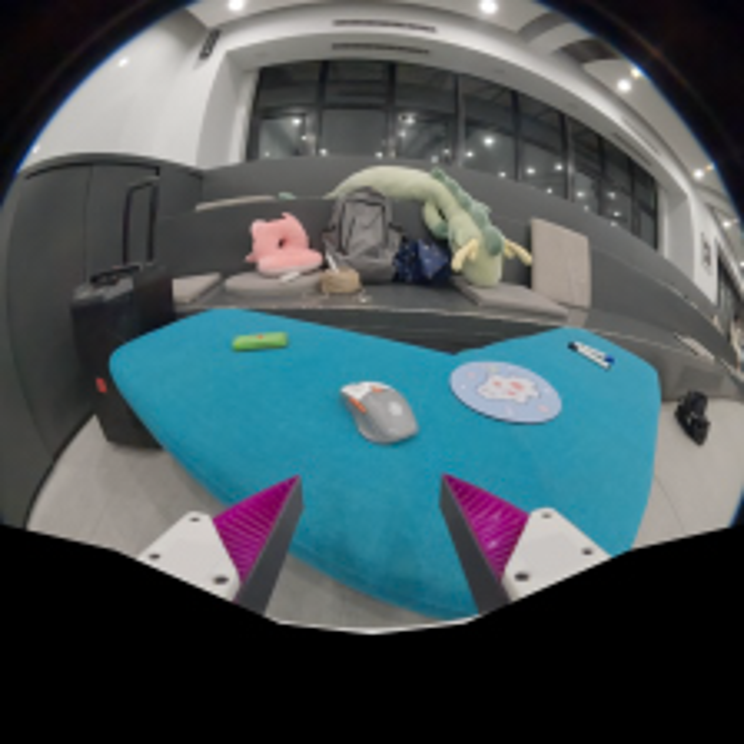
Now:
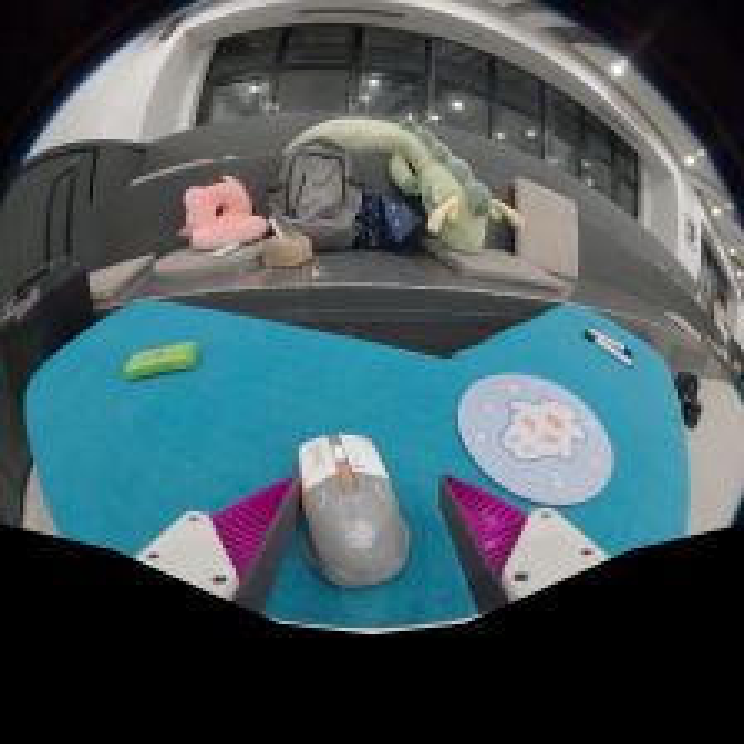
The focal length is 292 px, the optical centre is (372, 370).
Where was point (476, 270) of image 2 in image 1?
[490, 301]
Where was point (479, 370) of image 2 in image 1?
[473, 360]
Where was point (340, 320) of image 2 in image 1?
[381, 335]
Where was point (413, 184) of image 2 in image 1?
[442, 228]
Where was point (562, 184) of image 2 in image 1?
[579, 220]
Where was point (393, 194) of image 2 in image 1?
[426, 237]
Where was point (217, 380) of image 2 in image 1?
[303, 354]
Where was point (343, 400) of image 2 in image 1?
[383, 367]
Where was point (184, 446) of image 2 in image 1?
[286, 382]
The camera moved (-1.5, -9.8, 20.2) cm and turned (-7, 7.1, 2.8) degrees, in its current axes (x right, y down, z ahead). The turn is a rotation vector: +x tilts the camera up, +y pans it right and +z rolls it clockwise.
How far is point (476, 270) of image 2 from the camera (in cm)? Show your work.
In image 1: (490, 301)
Lens distortion: too large to triangulate
Depth by eye ≈ 80.6 cm
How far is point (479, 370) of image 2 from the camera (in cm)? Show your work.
In image 1: (473, 360)
Lens distortion: small
Without the rotation = (473, 360) rotated by (7, -7.1, -2.8) degrees = (433, 321)
Shift in y = 321 - 370 = -49 px
Pixels from centre = 321 - 370 = -49 px
Depth = (focal length * move down - pixels from centre * move ahead) / shift = (292 * (-9.8) - (-49) * 20.2) / (-49) = (-2861.6 - (-989.8)) / (-49) = -1871.8 / (-49) = 38.2 cm
